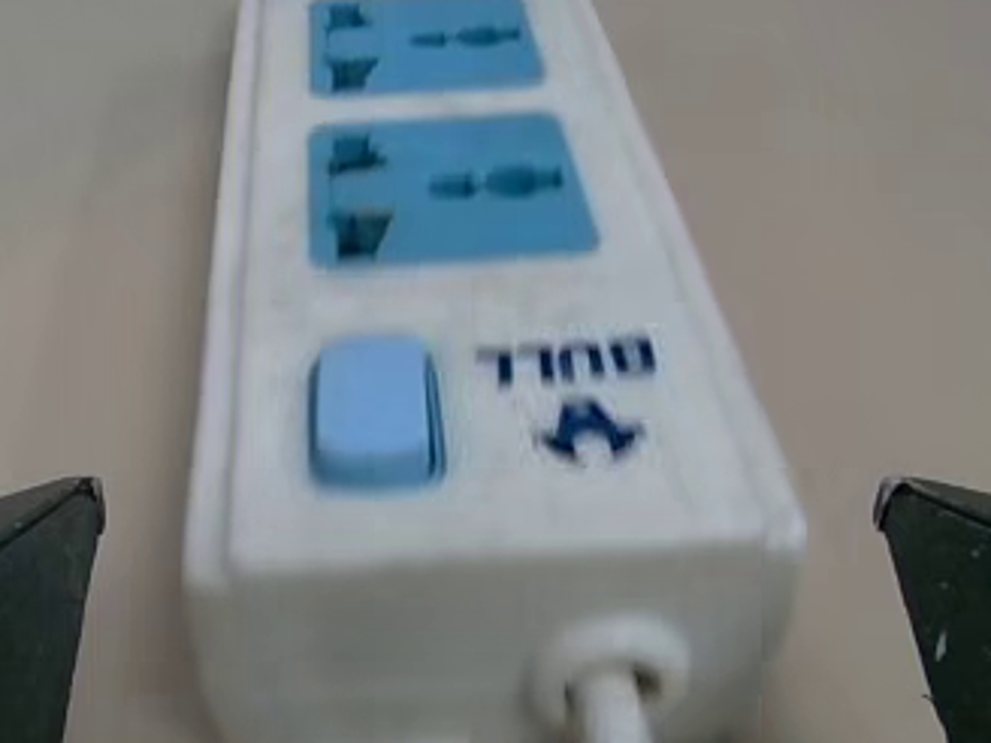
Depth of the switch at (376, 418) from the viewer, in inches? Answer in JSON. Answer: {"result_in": 4.4}
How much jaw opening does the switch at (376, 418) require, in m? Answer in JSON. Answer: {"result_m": 0.012}
